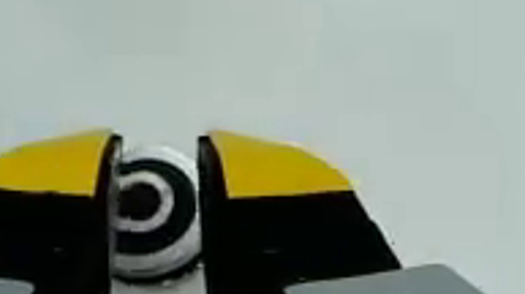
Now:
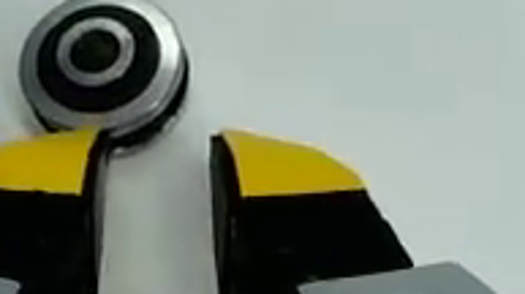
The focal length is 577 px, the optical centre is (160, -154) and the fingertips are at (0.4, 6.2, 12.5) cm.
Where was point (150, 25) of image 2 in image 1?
[185, 174]
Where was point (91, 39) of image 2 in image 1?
[135, 190]
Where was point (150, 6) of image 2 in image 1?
[184, 157]
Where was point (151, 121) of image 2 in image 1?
[188, 261]
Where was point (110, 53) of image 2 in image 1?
[152, 202]
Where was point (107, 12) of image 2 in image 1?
[151, 166]
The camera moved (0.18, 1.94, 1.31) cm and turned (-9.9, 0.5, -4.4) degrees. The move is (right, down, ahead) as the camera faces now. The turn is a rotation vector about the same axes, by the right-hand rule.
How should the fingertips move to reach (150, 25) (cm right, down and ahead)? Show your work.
Match in image 1: (185, 174)
Lens distortion: too large to triangulate
Estimated depth ≈ 13.9 cm
Right of the camera ≈ -0.2 cm
Down from the camera ≈ 4.5 cm
From the fingertips = (right, down, depth) - fingertips = (-0.2, 4.5, 13.9) - (0.4, 6.2, 12.5) = (-0.6, -1.7, 1.4) cm
Would closing now pinch that exact spot? maybe
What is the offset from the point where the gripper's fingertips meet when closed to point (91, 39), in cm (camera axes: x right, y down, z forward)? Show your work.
Match in image 1: (135, 190)
Lens distortion: too large to triangulate
Estimated depth ≈ 13.8 cm
Right of the camera ≈ -1.7 cm
Down from the camera ≈ 4.8 cm
From the fingertips = (right, down, depth) - fingertips = (-1.7, 4.8, 13.8) - (0.4, 6.2, 12.5) = (-2.1, -1.4, 1.3) cm
Would closing now pinch that exact spot? maybe
